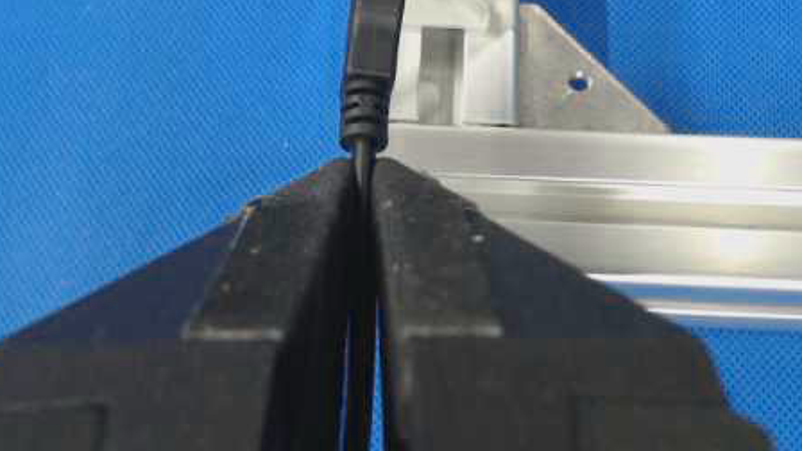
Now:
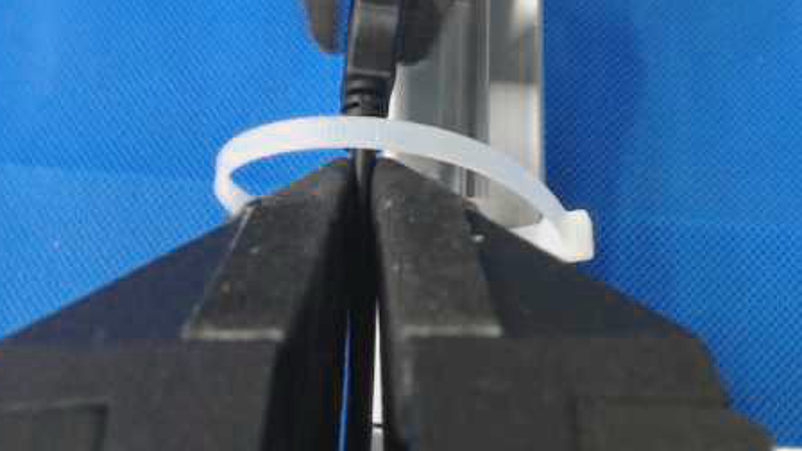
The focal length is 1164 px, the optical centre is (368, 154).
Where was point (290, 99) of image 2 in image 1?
out of view
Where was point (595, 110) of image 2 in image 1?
out of view
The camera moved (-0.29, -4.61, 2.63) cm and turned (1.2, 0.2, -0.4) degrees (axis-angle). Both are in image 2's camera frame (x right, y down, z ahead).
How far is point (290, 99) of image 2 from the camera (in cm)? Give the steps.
Match in image 1: out of view, so can't triangulate
Depth by eye ≈ 25.2 cm
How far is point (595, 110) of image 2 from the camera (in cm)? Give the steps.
Match in image 1: out of view, so can't triangulate
Depth by eye ≈ 24.9 cm
